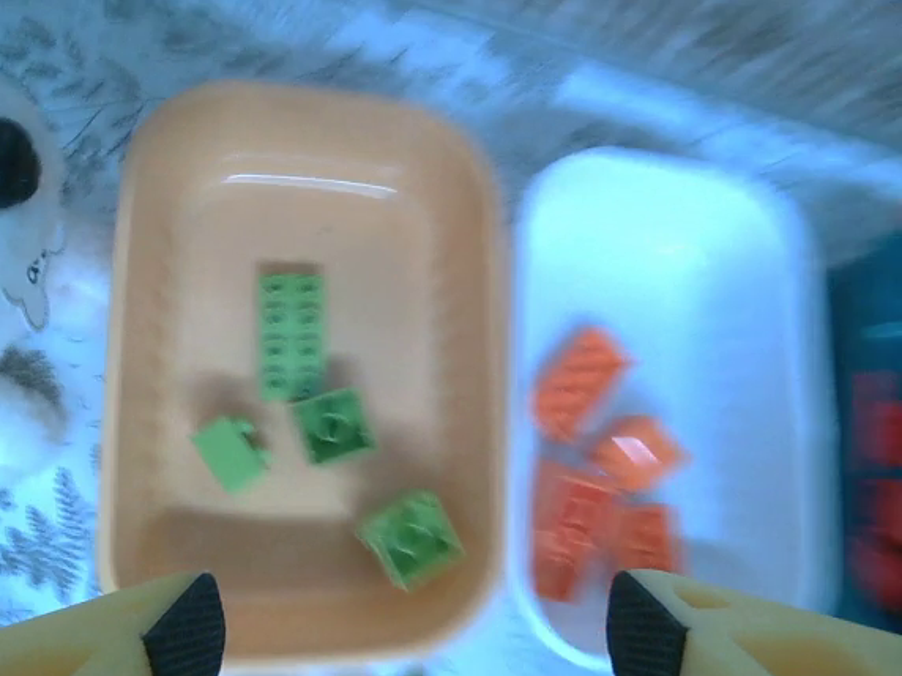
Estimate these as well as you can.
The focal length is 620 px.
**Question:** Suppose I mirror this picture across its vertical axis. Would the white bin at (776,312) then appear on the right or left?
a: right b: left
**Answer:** b

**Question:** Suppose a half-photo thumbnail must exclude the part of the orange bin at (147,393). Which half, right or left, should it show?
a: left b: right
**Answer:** b

